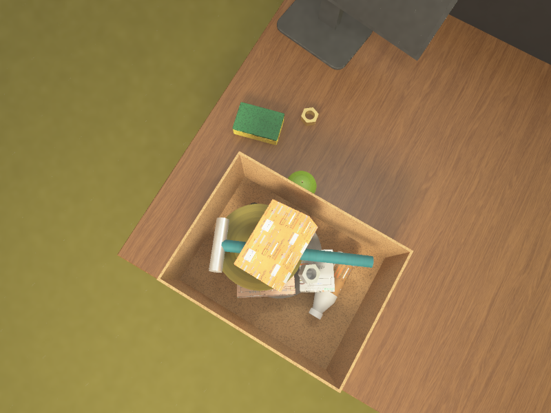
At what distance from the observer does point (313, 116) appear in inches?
39.11

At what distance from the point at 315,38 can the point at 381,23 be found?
19.6 cm

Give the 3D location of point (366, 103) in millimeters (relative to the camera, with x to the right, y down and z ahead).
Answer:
(234, -266, 1006)

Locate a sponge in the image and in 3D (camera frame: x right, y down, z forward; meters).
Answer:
(258, 123), at (-0.041, -0.203, 0.952)

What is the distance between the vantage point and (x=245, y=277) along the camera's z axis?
32.04 inches

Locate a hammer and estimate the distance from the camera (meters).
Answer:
[307,255], 0.796 meters

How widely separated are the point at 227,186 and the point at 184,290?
23.6 cm

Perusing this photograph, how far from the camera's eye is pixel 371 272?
91.8 cm

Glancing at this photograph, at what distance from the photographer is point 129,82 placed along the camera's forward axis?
1.772 m

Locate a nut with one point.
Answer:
[311,112]

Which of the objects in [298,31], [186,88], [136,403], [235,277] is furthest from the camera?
[186,88]

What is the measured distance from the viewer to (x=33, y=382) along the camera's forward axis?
1.515m

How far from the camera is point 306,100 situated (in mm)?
1004

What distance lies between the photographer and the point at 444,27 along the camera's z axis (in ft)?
3.458

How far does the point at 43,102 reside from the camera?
68.71 inches

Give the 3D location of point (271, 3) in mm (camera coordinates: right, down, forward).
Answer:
(-18, -972, 1865)

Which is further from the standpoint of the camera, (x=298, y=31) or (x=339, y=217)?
(x=298, y=31)

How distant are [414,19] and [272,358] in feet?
4.176

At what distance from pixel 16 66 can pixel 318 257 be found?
1.769 metres

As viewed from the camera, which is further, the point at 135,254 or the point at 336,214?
the point at 135,254
